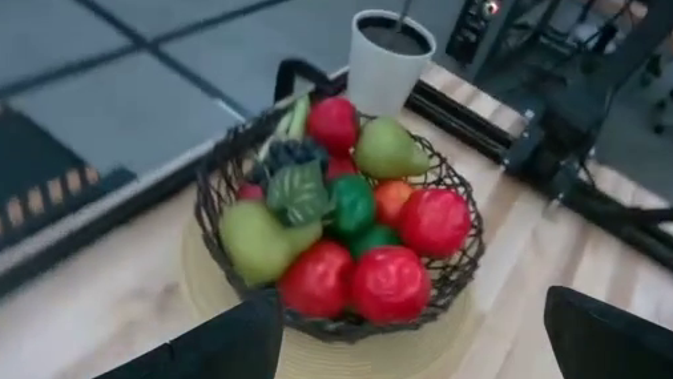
side-to-side offset of the red pepper near (313,286) from fingertips
I need it in inches.
left by 2.8 inches
Does the hand's line of travel pass the green fruit near (390,157) at a distance of 0.6 inches or less?
nope
From the tips of the fingers, how far is it to the red round fruit near (390,293)? I need it in inches.
12.1 inches
Would moving the gripper 20 inches in its pointing direction leave it still before the green fruit near (390,157)?
nope
